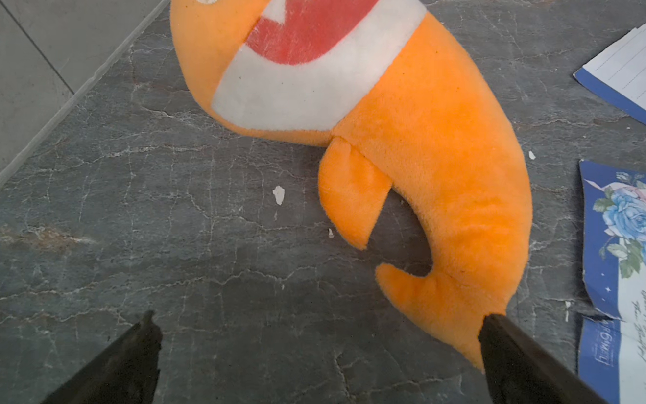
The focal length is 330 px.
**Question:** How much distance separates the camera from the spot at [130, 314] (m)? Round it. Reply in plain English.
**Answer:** 0.15 m, roughly.

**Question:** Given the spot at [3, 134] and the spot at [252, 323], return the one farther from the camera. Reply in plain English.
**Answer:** The spot at [3, 134] is further.

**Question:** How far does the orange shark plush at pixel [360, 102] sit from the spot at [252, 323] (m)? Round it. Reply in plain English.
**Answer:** Somewhere around 0.10 m.

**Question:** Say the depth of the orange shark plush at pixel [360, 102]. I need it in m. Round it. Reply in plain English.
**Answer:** It's 0.13 m away.

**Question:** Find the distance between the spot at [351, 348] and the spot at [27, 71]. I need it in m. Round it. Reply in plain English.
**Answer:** Straight line: 0.29 m.

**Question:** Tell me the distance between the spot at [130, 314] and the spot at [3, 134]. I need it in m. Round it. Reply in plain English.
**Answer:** Approximately 0.19 m.

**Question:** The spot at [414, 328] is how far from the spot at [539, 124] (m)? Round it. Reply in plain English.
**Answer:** approx 0.14 m

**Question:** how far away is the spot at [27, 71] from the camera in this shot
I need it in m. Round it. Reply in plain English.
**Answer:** I'd say 0.23 m.

